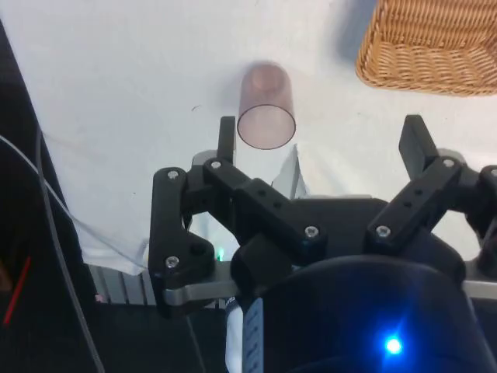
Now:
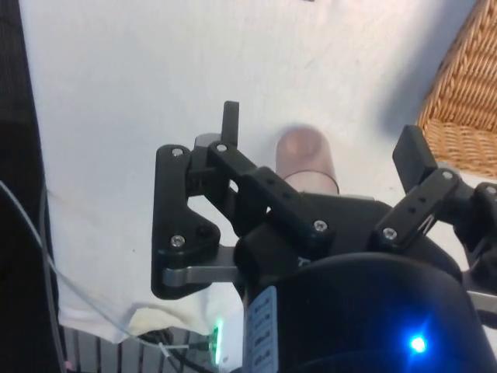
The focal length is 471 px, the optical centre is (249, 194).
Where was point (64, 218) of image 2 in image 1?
[68, 168]
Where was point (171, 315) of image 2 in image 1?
hidden
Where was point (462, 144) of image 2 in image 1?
[414, 64]
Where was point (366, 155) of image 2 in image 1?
[330, 83]
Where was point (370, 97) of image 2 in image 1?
[323, 27]
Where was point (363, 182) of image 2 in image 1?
[331, 109]
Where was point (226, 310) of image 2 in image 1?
[227, 239]
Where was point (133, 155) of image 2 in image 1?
[115, 104]
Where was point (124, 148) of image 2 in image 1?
[106, 99]
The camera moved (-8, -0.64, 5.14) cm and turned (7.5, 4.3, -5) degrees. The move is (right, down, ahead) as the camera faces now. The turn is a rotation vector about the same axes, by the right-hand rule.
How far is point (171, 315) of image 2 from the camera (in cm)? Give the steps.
Match in image 1: hidden, so can't triangulate
Depth by eye ≈ 81.4 cm
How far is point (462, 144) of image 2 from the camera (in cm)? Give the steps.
Match in image 1: (414, 64)
Lens distortion: small
Corrected for the turn = (414, 64) rotated by (-7.5, -4.3, 5) degrees = (379, 143)
Shift in x = 379 - 462 = -83 px
Pixels from centre = 379 - 249 = 130 px
Depth = (focal length × move right - pixels from centre × move ahead) / shift = (471 × (-8) - 130 × 5.14) / (-83) = (-3768 - 668.2) / (-83) = -4436.2 / (-83) = 53.4 cm
